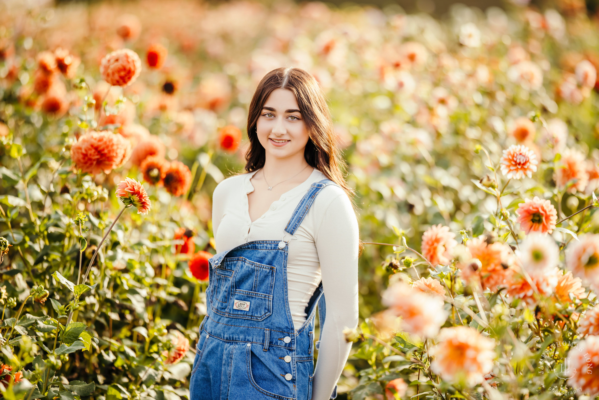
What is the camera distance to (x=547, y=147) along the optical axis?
89.7 inches

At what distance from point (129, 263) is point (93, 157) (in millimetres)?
415

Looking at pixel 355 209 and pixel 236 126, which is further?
pixel 236 126

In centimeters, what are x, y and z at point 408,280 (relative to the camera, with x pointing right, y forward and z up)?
(30, 113, -22)

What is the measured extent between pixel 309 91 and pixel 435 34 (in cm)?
401

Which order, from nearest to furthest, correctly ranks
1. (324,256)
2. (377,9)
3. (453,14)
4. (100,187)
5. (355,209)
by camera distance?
(324,256), (100,187), (355,209), (453,14), (377,9)

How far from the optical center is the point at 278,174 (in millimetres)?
1413

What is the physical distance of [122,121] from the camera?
79.0 inches

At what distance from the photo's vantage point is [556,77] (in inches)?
144

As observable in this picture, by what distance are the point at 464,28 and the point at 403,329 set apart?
2420mm

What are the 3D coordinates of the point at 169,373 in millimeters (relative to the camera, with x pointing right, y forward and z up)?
(-475, 1495, -635)

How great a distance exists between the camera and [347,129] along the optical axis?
3.08m

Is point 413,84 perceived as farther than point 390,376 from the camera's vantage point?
Yes

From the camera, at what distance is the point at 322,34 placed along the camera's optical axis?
3.70 meters

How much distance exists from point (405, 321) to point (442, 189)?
74.2 inches

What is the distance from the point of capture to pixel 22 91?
2.38 meters

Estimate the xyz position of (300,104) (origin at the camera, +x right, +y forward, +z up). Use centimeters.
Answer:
(0, 132, 31)

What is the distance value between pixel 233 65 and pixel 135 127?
2.42 m

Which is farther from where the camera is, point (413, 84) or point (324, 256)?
point (413, 84)

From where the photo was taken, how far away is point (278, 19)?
5.69m

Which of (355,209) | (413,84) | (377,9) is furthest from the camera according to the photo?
(377,9)

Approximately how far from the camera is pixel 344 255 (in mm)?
1212

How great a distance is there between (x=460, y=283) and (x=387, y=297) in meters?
0.45
